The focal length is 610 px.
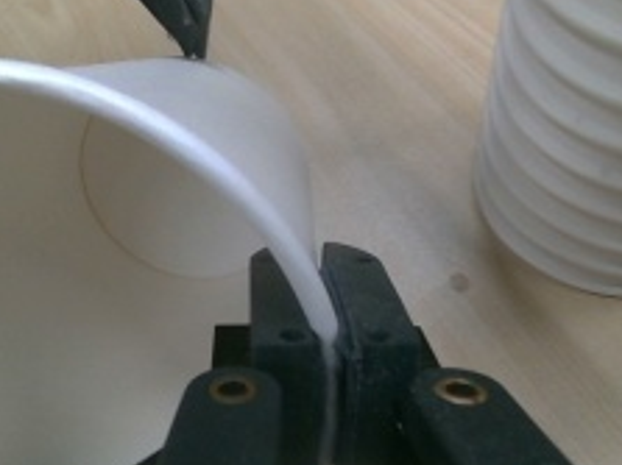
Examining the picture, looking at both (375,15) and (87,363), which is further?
(375,15)

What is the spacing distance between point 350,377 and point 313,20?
222 mm

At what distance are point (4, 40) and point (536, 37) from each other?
26.3 centimetres

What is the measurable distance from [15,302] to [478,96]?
17.9 cm

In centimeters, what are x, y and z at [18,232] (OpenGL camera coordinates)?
(-7.0, 0.0, -13.8)

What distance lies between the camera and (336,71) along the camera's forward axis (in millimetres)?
253

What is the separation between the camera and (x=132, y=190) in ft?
0.502

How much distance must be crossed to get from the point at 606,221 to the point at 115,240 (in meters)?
0.129

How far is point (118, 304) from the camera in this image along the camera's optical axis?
0.161m

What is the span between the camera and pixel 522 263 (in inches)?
7.79

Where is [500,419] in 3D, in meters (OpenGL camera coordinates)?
(0.021, -0.021, -0.069)

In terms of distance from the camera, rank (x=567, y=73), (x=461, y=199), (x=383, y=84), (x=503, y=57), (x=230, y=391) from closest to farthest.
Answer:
1. (x=230, y=391)
2. (x=567, y=73)
3. (x=503, y=57)
4. (x=461, y=199)
5. (x=383, y=84)

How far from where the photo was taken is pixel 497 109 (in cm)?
17.5

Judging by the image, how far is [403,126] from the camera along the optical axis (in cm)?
23.3

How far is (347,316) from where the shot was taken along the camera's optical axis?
8.6 cm

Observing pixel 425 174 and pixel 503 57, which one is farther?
pixel 425 174

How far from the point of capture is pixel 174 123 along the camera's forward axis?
0.229 ft

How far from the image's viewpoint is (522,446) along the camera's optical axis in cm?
6.4

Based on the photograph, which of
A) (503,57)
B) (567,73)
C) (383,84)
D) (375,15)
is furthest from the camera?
(375,15)

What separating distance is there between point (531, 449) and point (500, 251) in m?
0.143

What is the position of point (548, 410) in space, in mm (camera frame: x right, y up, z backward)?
(66, -50, -173)

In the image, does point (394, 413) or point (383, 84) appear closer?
point (394, 413)

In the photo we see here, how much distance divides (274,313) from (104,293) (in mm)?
91
